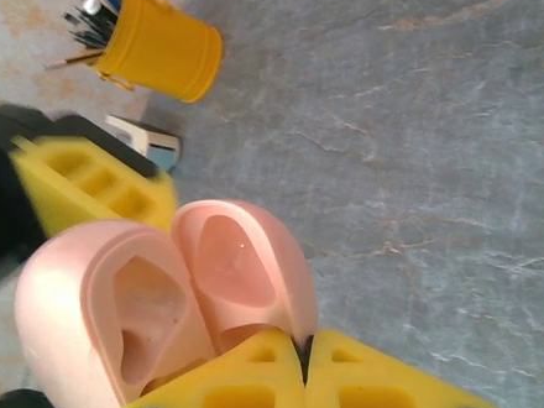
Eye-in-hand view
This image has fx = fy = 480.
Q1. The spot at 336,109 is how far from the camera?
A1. 38.1 cm.

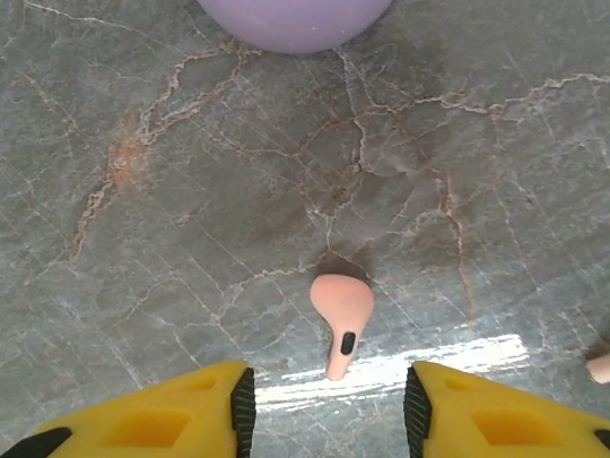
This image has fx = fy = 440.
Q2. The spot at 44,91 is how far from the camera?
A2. 11.8 cm.

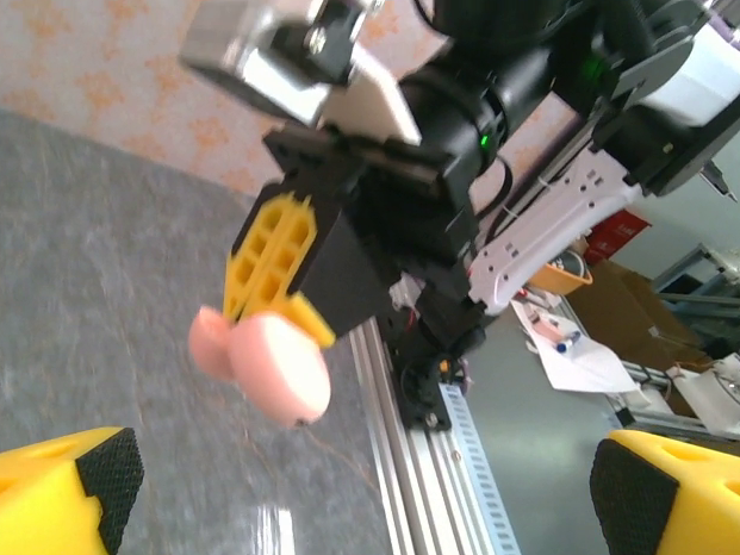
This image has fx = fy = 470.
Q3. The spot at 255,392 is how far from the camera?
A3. 14.6 cm.

